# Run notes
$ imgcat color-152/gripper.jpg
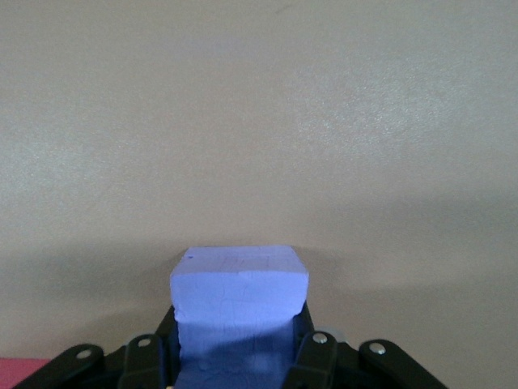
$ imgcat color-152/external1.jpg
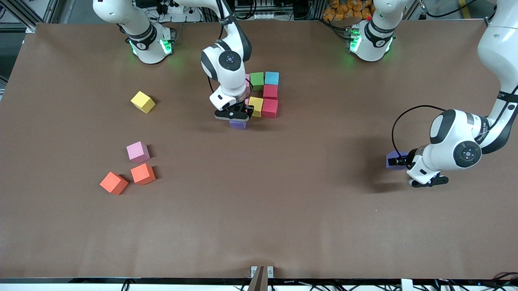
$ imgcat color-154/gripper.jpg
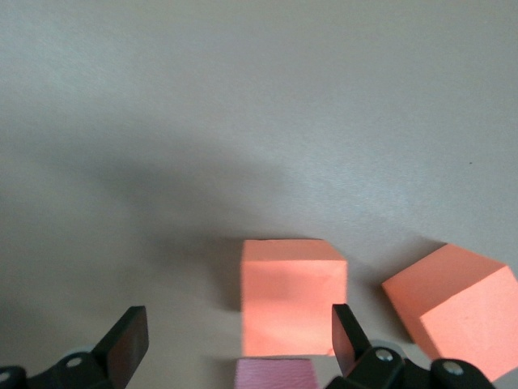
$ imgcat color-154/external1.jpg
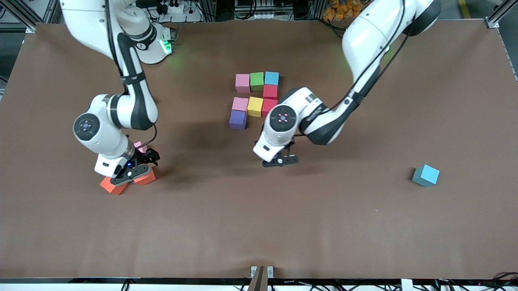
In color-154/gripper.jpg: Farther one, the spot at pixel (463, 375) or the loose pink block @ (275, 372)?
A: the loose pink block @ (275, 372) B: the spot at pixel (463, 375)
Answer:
A
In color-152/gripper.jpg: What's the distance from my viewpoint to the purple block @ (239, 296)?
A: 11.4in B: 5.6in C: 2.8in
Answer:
B
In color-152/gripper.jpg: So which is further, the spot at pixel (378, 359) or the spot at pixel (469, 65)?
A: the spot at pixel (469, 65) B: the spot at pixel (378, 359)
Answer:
A
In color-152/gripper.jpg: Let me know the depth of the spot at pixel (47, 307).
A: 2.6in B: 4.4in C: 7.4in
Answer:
C
